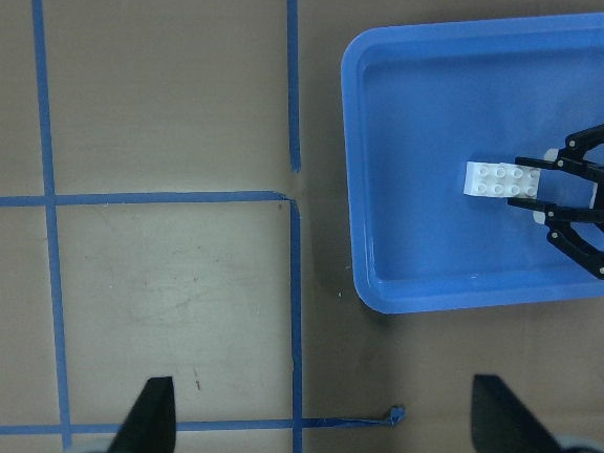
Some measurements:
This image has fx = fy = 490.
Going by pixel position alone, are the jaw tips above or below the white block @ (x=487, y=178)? Below
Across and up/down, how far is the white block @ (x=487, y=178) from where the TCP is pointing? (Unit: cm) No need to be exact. right 17; up 5
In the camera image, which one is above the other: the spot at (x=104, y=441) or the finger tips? The finger tips
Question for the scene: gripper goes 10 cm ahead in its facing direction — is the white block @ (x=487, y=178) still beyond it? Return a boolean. True
